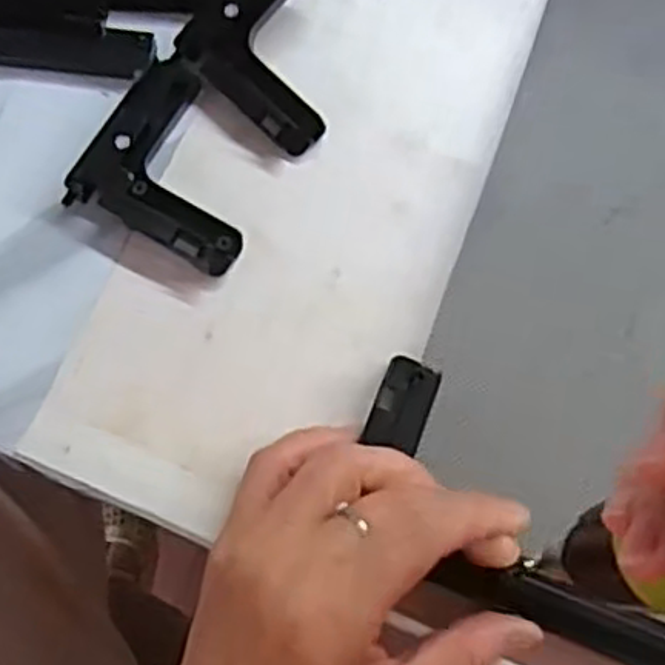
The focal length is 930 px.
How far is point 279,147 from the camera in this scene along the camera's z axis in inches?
15.44

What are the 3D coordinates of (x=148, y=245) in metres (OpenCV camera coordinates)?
(-0.075, -0.036, 0.378)

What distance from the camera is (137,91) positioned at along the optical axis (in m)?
0.384

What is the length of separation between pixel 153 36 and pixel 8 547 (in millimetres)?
277

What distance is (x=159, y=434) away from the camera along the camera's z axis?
36.4 cm

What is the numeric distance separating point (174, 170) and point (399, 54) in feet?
0.379

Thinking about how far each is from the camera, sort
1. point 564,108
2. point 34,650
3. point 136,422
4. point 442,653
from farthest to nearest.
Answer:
point 34,650, point 564,108, point 136,422, point 442,653

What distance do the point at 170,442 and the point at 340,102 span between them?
161mm

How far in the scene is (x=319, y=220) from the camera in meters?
0.388

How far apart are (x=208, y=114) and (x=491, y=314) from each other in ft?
0.479

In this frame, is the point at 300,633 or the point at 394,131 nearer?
the point at 300,633

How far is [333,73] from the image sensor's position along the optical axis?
0.403 m

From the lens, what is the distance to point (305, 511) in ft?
1.069

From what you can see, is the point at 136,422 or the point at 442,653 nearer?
the point at 442,653

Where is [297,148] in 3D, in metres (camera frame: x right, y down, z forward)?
(-0.015, -0.079, 0.392)

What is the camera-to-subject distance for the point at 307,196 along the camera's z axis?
1.281 feet

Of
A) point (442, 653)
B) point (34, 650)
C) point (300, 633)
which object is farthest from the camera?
point (34, 650)

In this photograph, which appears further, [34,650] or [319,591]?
[34,650]

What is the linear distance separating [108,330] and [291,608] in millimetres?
136

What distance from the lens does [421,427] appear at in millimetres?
361

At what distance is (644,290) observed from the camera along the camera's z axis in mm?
400

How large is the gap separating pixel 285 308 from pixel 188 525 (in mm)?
91

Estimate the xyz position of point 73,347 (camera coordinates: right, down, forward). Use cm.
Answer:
(-10.2, 0.5, 36.7)
